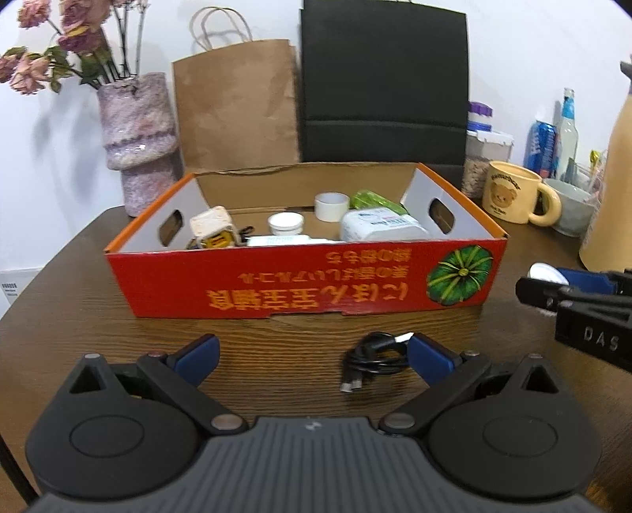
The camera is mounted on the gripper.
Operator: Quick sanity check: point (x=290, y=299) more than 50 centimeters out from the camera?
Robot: no
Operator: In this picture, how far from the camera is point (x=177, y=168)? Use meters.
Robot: 0.488 meters or so.
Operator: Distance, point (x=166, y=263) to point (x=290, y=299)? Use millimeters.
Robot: Looks like 99 millimeters.
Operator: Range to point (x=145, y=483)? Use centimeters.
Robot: The camera is 3.5 centimeters from point (x=145, y=483).
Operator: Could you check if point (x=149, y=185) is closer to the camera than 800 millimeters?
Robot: yes
